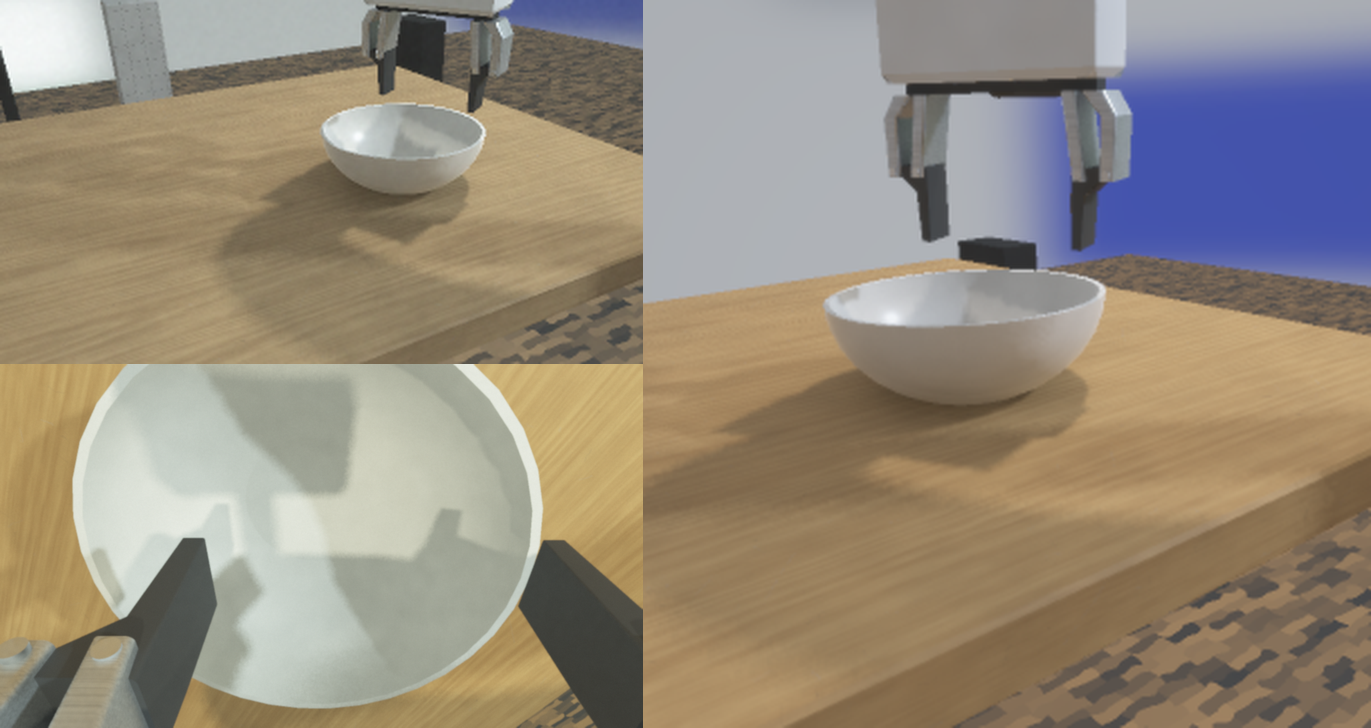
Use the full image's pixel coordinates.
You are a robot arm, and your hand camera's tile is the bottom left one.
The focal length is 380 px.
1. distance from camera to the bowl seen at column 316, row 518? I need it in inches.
Its depth is about 7.0 in.
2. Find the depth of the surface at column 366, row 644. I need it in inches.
Depth: 7.3 in.
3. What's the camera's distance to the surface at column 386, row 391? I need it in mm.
137 mm or so.
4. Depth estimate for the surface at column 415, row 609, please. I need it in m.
Estimated at 0.178 m.
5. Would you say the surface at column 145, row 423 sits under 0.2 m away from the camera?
Yep
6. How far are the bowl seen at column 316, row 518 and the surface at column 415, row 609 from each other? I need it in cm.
6.3 cm or so.
